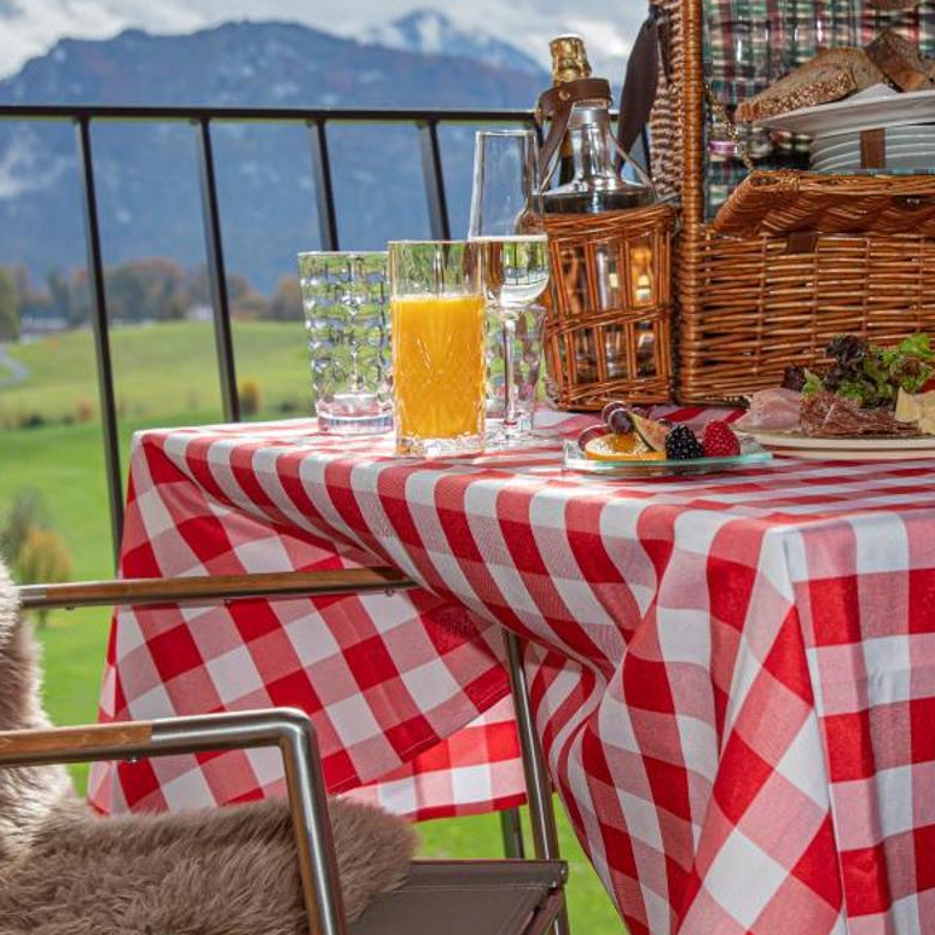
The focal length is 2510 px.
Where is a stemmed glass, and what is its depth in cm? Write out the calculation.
Location: (510, 272)
Edge pixels: (500, 129), (520, 446)
Span in pixels = √((520 − 500)² + (446 − 129)²) = 318 px
Actual span ≈ 24.8 cm
Distance from the camera = focal length × actual span ÷ span in pixels = 2510 × 24.8 ÷ 318 = 195.7 cm
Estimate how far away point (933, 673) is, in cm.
145.3
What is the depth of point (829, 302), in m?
2.04
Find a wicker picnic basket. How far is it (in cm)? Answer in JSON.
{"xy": [867, 228], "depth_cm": 202.1}
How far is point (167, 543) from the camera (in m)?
2.15
